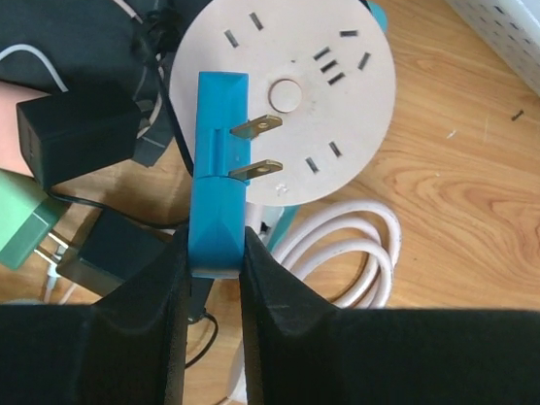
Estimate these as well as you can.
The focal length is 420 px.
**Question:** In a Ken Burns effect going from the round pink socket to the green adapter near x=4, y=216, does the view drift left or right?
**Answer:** left

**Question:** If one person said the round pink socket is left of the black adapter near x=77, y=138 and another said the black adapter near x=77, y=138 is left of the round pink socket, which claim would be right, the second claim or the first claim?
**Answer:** the second claim

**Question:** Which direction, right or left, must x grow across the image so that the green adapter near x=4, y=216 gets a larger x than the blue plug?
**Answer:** left

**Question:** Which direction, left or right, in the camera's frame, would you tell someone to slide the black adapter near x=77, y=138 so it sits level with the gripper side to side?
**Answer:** right

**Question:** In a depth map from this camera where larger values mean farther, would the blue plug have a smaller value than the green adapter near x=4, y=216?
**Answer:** yes

